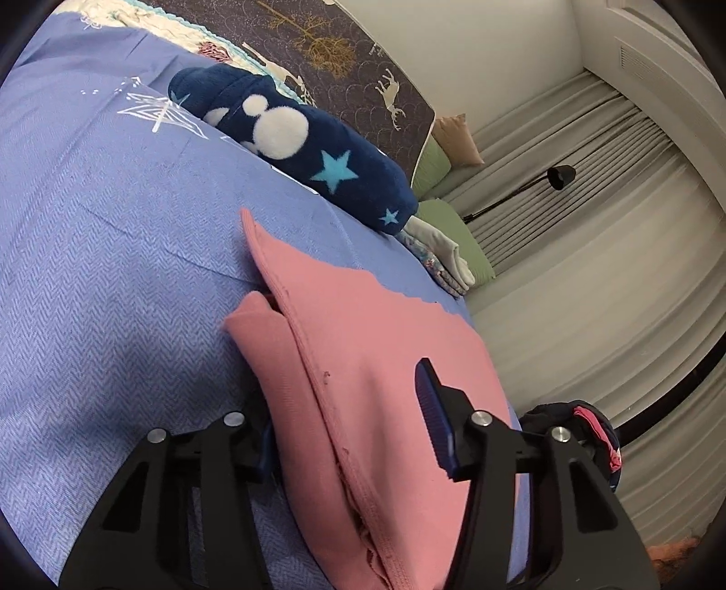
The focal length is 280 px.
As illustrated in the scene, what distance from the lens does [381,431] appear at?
124 mm

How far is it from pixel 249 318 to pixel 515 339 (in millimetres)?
1487

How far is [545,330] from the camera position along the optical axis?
120.5cm

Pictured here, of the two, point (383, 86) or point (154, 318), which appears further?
point (383, 86)

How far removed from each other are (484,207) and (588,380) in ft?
3.768

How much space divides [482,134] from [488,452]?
78.52 inches

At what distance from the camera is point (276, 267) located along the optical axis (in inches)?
5.29

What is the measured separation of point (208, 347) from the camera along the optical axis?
3.73 inches

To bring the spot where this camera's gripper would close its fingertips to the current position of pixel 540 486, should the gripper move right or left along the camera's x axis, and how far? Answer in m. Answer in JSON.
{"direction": "right", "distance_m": 0.052}

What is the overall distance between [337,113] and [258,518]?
1.042 m

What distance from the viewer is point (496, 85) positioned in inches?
47.28

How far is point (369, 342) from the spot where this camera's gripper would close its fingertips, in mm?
36

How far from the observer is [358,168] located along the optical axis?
311 millimetres

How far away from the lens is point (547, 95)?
4.026 ft

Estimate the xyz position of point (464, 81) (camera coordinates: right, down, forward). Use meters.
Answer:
(0.592, -1.194, 1.153)

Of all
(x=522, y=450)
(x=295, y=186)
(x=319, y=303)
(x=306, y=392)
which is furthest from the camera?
(x=295, y=186)

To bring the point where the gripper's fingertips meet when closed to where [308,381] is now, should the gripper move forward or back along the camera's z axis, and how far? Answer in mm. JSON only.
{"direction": "back", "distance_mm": 35}

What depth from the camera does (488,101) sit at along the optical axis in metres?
1.304

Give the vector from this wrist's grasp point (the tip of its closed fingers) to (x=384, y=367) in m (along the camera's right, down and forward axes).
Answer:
(0.015, 0.009, 0.031)

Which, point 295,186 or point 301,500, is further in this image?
point 295,186

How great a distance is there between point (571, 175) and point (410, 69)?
3.221ft

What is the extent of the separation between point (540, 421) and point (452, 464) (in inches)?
41.28

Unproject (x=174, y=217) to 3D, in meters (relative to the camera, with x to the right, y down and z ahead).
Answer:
(-0.092, -0.038, 0.113)

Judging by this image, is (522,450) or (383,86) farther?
(383,86)

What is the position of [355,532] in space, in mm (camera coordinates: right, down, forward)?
(-2, 84, 73)

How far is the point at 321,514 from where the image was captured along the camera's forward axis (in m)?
0.073

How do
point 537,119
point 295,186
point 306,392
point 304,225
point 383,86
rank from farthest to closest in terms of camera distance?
point 537,119
point 383,86
point 295,186
point 304,225
point 306,392
